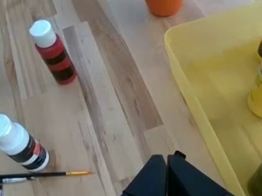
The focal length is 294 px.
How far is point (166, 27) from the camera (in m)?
0.467
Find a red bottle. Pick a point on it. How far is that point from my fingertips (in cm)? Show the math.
Where the fingertips would meet: at (170, 165), depth ≈ 10.9 cm
Red bottle: at (52, 51), depth ≈ 37.3 cm
Ahead = object depth − fingertip depth = 37.3 − 10.9 = 26.4 cm
Right of the fingertips ≈ -12.4 cm
Down from the fingertips ≈ -10.0 cm
Distance = √(ahead² + right² + down²) = √(26.4² + (-12.4)² + (-10.0)²) = 30.8 cm
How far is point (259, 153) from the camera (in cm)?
35.3
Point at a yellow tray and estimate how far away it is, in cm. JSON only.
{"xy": [208, 87], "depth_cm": 40.5}
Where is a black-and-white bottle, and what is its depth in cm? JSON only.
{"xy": [16, 145], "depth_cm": 30.9}
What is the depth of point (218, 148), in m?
0.304
